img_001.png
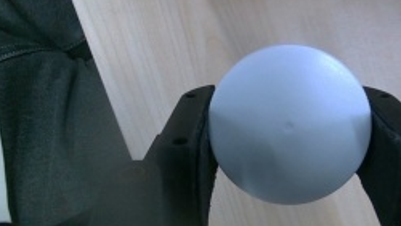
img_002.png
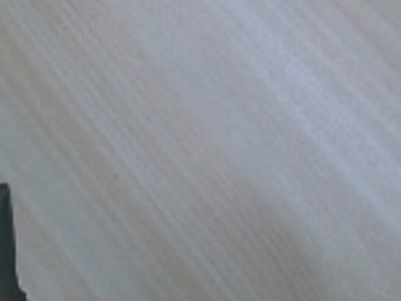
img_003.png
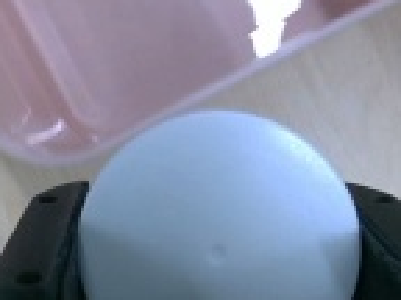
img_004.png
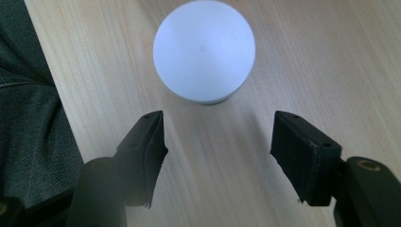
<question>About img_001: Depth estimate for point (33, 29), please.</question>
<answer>Around 12.4 inches.</answer>
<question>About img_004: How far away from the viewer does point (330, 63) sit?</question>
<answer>It's about 5.0 inches away.</answer>
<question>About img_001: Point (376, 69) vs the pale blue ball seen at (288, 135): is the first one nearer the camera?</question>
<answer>no</answer>
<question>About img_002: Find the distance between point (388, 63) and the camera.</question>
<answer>Around 6.9 inches.</answer>
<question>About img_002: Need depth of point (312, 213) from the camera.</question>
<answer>Its depth is about 6.8 inches.</answer>
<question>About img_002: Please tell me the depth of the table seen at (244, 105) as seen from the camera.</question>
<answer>Roughly 6.9 inches from the viewpoint.</answer>
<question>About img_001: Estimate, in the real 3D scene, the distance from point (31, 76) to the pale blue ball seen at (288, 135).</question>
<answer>Around 10.8 inches.</answer>
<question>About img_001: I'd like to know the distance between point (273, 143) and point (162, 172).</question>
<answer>Approximately 1.0 inches.</answer>
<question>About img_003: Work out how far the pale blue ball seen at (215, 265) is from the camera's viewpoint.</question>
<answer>I'd say 3.3 inches.</answer>
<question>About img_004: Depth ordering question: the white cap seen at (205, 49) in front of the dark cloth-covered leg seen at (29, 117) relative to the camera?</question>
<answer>yes</answer>
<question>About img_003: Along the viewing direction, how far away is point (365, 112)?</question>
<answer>Looks like 11.5 inches.</answer>
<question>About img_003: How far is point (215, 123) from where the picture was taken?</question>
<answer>The depth is 3.5 inches.</answer>
